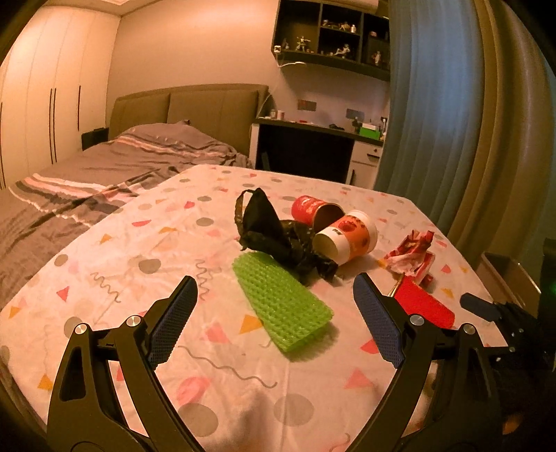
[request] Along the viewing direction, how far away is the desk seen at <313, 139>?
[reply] approx. 145.2 centimetres
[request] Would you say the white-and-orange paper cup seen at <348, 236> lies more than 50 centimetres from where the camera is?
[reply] nope
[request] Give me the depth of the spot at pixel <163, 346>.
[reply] approx. 6.6 centimetres
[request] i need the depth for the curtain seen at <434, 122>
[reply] approx. 64.0 centimetres
